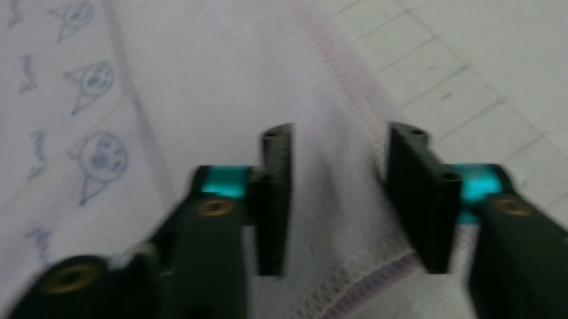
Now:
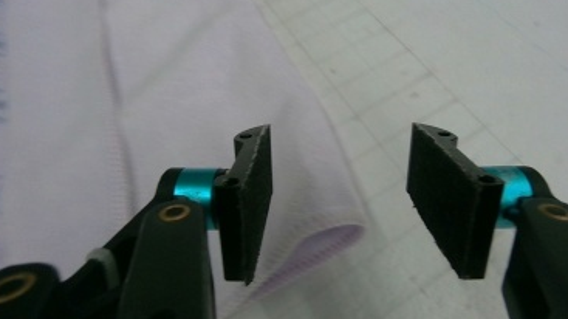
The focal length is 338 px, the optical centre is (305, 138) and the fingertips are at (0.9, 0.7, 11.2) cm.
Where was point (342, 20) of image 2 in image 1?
[355, 6]
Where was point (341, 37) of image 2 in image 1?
[354, 27]
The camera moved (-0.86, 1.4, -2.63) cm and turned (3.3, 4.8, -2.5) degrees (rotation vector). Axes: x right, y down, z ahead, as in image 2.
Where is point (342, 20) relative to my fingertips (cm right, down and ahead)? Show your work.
Same point in image 1: (355, 6)
Lens distortion: small
Without the rotation = (355, 6) rotated by (-3.3, -4.8, 2.5) degrees = (331, 31)
Parallax in x = 331 - 342 = -11 px
Pixels from centre = 331 - 305 = 26 px
Depth = (focal length * move right - pixels from centre * move ahead) / parallax = (338 * (-0.86) - 26 * (-2.63)) / (-11) = (-290.68 - (-68.38)) / (-11) = -222.3 / (-11) = 20.2 cm
Right of the camera = (x - centre x) * depth / focal length = (342 - 305) * 20.2 / 338 = 2.2 cm
Down from the camera = (y - centre y) * depth / focal length = (20 - 138) * 20.2 / 338 = -7.1 cm
Offset = (right, down, depth) - fingertips = (2.2, -7.1, 20.2) - (0.9, 0.7, 11.2) = (1.3, -7.8, 9.0) cm
Between the fingers? no
